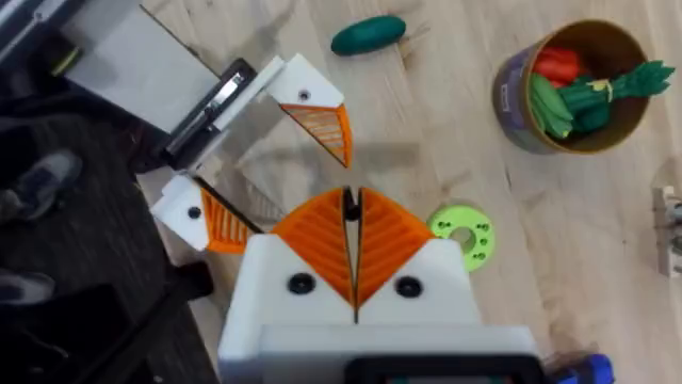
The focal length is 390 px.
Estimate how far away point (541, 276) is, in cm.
53.5
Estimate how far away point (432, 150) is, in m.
0.503
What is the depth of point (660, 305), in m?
0.554
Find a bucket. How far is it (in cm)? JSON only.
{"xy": [581, 80], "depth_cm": 44.4}
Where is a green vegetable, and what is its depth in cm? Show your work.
Location: (368, 35)
Edge pixels: (330, 48), (405, 23)
Size in the image = sqrt((405 - 330)**2 + (48 - 23)**2) = 79 px
True size ~ 9.2 cm
Distance from the camera = focal length * true size / size in the image = 390 * 9.2 / 79 = 45.4 cm
